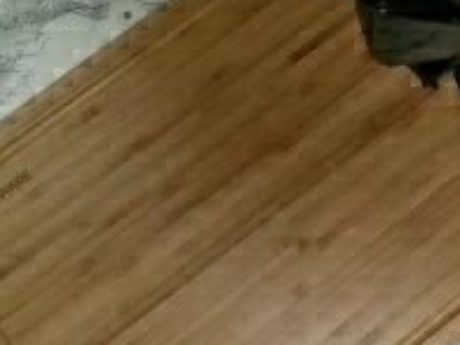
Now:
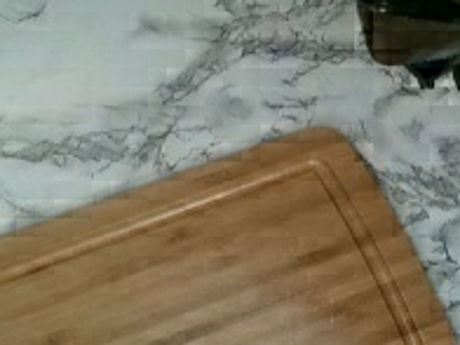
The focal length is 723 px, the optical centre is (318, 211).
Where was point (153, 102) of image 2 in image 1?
out of view
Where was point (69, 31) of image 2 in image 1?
out of view
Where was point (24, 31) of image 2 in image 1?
out of view
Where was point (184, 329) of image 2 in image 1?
[311, 38]
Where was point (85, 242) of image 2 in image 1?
[213, 1]
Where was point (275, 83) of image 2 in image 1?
out of view
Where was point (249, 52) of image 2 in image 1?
out of view
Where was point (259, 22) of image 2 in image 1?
out of view
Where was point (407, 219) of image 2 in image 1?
out of view
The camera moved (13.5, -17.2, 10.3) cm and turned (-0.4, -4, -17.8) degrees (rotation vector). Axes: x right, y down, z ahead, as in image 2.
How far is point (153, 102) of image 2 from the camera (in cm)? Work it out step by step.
In image 1: out of view, so can't triangulate
Estimated depth ≈ 42.1 cm
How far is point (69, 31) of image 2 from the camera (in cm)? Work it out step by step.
In image 1: out of view, so can't triangulate
Estimated depth ≈ 42.8 cm
